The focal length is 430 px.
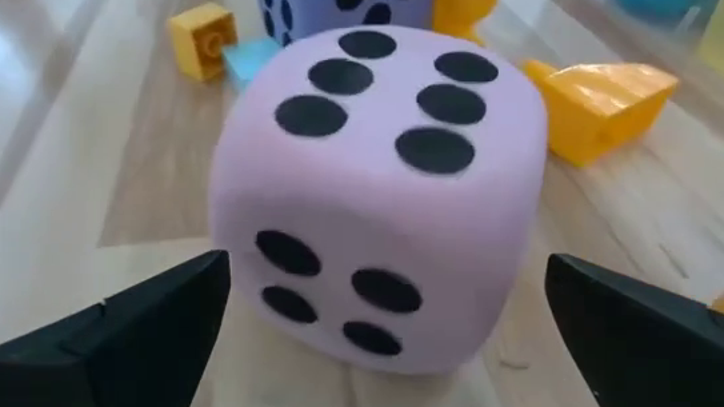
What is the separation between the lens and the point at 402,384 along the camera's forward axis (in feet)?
0.46

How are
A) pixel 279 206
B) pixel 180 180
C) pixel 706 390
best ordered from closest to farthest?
pixel 706 390 < pixel 279 206 < pixel 180 180

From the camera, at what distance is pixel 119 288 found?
0.507 ft

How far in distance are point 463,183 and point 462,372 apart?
8.2cm

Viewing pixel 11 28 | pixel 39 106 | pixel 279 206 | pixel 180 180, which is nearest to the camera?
pixel 279 206

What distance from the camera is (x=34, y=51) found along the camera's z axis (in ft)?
0.86

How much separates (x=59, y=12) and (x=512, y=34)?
12.85 inches

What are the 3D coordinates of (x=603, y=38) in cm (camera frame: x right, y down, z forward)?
(17.5, -12.0, 31.6)

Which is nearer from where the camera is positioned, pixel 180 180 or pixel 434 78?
pixel 434 78

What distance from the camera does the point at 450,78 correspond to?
0.370ft

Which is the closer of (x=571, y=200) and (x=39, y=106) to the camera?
(x=571, y=200)

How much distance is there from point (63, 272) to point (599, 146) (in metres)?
0.24

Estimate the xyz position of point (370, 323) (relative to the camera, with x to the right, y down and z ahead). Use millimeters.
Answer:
(2, 31, 113)

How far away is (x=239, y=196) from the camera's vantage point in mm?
98

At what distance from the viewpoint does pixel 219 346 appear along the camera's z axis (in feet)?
0.47

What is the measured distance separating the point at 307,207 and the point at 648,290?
6.9 cm

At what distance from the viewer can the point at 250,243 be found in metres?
0.11

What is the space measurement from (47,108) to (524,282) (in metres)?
0.25

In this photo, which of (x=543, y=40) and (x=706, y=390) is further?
(x=543, y=40)

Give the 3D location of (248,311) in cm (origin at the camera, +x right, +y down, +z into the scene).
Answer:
(-4.0, 3.8, 15.2)

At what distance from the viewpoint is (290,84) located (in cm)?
10.7

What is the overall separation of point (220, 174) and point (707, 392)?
0.323 feet

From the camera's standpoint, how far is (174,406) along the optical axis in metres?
0.08
